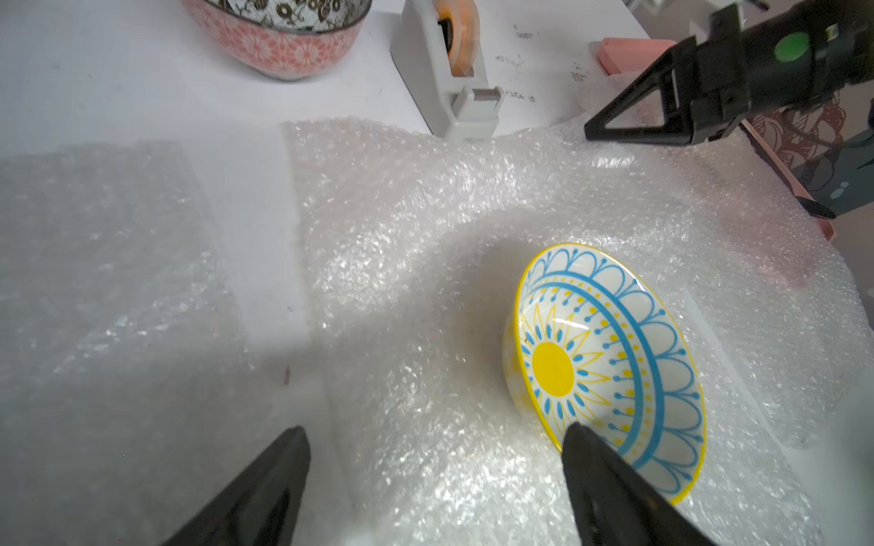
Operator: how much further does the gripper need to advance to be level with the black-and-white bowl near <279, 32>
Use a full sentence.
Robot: Along the gripper's pointing direction, the black-and-white bowl near <279, 32> lies ahead of the fingertips by 134 mm.
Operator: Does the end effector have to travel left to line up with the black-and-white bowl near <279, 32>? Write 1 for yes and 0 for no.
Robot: 1
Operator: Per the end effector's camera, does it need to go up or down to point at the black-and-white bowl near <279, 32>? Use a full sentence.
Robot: For the jaws to point directly at the black-and-white bowl near <279, 32>, the camera frame direction is up.
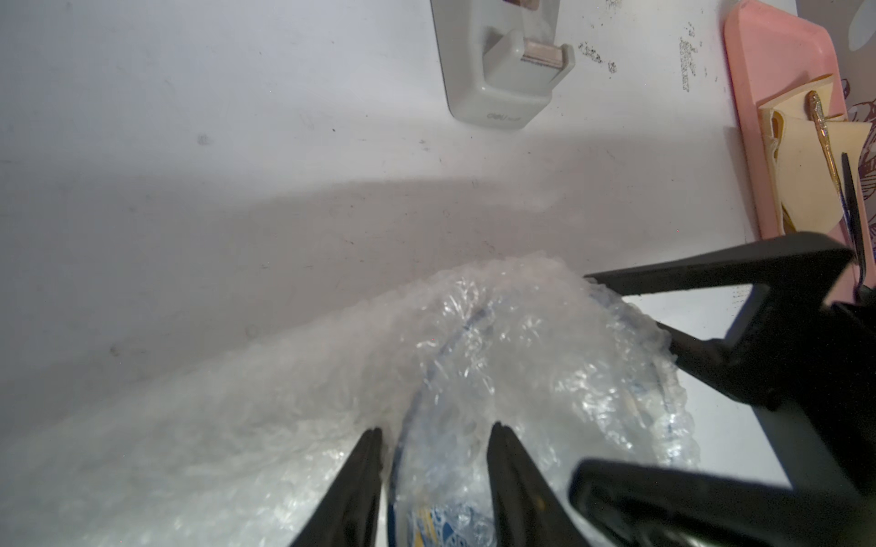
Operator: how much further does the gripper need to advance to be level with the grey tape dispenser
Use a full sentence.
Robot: Along the gripper's pointing direction, the grey tape dispenser lies ahead of the fingertips by 95 mm.
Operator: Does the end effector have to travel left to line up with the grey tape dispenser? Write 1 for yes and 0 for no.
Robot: 0
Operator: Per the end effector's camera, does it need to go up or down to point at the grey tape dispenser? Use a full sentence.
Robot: For the jaws to point directly at the grey tape dispenser, the camera frame direction is up.
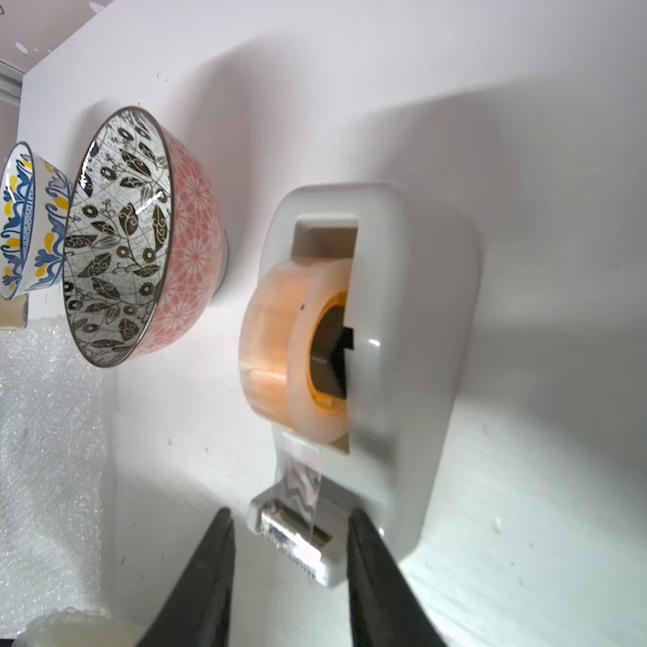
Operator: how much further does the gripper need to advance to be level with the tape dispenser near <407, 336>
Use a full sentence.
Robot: Along the gripper's pointing direction, the tape dispenser near <407, 336> lies ahead of the fingertips by 21 mm.
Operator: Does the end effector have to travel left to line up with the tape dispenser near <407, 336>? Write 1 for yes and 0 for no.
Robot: 0
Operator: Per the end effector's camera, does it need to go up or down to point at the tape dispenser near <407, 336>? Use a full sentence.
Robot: For the jaws to point directly at the tape dispenser near <407, 336>, the camera frame direction is up.
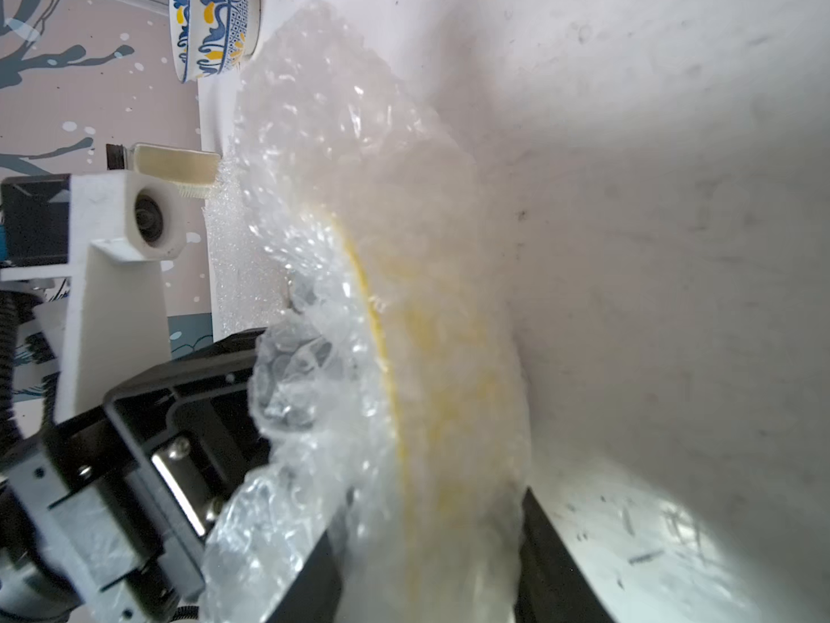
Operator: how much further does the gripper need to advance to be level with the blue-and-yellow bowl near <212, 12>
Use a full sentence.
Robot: Along the gripper's pointing direction, the blue-and-yellow bowl near <212, 12> lies ahead of the fingertips by 274 mm.
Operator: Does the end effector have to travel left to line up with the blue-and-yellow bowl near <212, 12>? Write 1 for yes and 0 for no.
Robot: 1
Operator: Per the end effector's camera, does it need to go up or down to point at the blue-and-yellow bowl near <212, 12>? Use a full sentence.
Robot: For the jaws to point directly at the blue-and-yellow bowl near <212, 12>, the camera frame direction is up.
